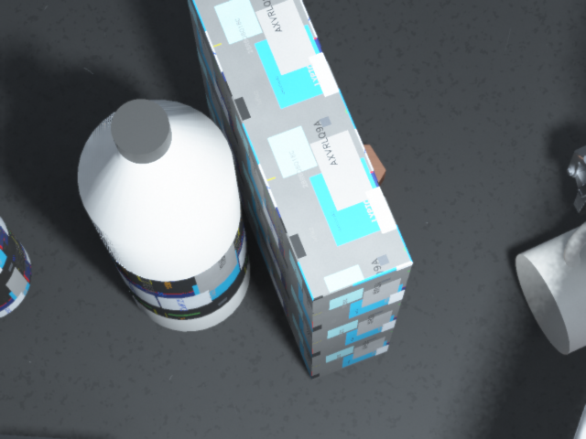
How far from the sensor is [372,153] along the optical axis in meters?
1.029

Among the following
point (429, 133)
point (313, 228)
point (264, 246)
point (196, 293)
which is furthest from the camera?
point (429, 133)

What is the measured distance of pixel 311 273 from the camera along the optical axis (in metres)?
0.758

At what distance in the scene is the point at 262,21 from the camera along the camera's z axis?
0.797 metres

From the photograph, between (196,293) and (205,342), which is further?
(205,342)

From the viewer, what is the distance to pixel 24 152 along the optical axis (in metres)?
1.053

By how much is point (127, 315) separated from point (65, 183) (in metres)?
0.110

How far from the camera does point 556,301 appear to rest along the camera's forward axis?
91.4cm

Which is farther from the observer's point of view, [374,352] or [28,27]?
[28,27]

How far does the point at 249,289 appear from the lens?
1.023m

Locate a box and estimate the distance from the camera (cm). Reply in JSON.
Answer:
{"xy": [303, 178], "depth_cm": 77.2}

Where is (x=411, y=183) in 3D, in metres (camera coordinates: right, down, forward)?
(0.086, -0.026, 1.044)

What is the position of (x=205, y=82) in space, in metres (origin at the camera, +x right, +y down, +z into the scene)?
(-0.058, -0.091, 0.946)

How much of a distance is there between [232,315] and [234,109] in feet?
0.851

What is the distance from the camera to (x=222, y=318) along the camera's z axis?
3.318ft

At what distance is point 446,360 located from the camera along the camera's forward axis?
1.008 metres

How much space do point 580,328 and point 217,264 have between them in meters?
0.239

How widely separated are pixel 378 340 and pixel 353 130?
0.217m
